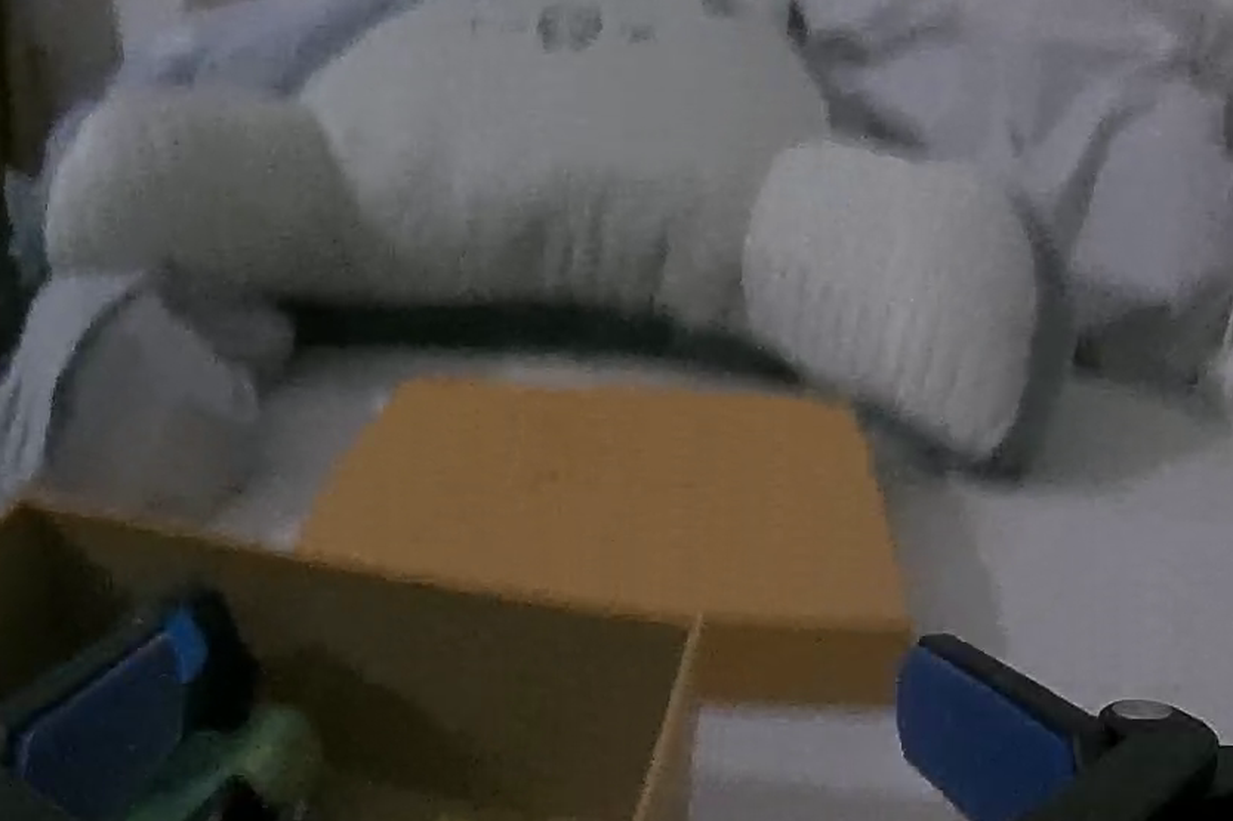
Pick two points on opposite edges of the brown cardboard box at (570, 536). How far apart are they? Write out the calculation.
Actual size ≈ 29.9 cm
Endpoints: (308, 520), (894, 556)
Size in pixels = √((894 - 308)² + (556 - 520)²) = 587 px
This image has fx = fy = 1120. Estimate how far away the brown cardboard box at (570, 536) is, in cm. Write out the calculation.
Distance = focal length × actual size / size in pixels = 1120 × 29.9 / 587 = 57.0 cm
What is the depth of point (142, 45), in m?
1.679
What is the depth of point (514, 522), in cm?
56.8
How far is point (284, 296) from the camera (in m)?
0.874
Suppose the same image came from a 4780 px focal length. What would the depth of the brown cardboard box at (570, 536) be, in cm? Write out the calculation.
Distance = focal length × actual size / size in pixels = 4780 × 29.9 / 587 = 243.5 cm
